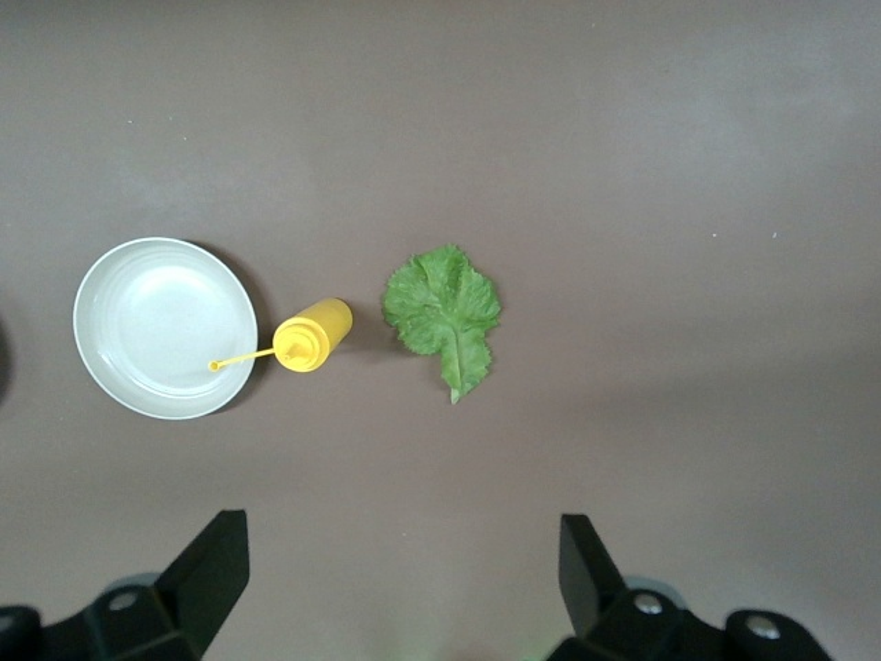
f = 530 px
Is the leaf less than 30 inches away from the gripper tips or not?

Yes

